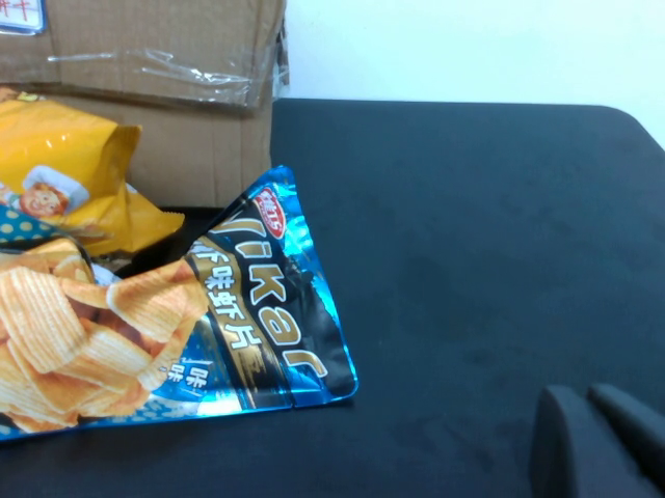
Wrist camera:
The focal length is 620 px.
Which is at a greater distance from the camera, the point at (185, 458) or the point at (472, 348)?
Answer:
The point at (472, 348) is further.
In three-dimensional space, how far apart are the point at (185, 458) and the blue chip bag at (239, 312)? Use cm.
Answer:
7.6 cm or so.
How far away does the blue chip bag at (239, 312) sit from the point where this was shot? Use cm.
Answer:
Looks like 33.0 cm.
How far does the camera sit from the point at (244, 44)? Use cm.
Answer:
I'd say 34.9 cm.
Can you tell how much farther the camera is from the point at (415, 269) than from the point at (403, 399)? Use cm.
Answer:
8.0 cm.
Can you tell how far the point at (505, 249) is from the camera? Use cm.
Answer:
Roughly 45.4 cm from the viewpoint.
